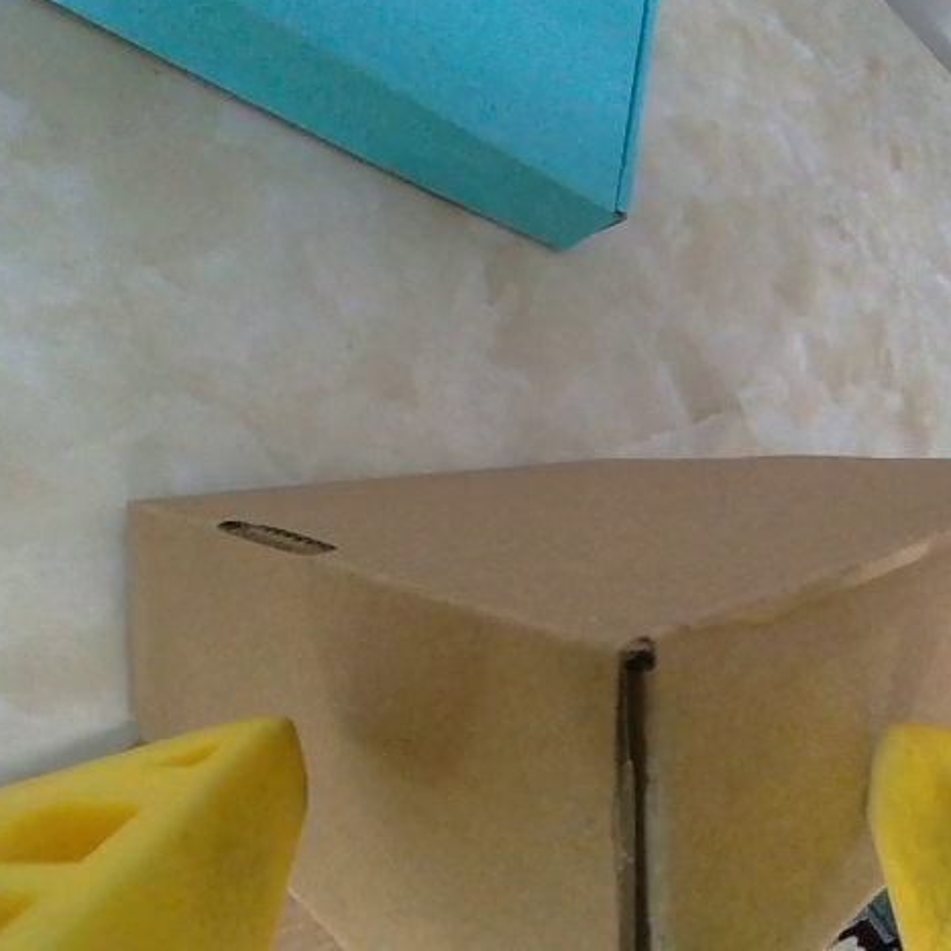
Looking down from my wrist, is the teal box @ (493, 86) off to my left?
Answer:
Yes.
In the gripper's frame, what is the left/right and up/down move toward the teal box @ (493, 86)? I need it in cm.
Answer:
Left 2.6 cm; up 7.0 cm.
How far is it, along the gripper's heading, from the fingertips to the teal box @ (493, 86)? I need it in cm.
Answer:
17.1 cm.
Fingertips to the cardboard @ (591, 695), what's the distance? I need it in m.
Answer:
0.023 m.
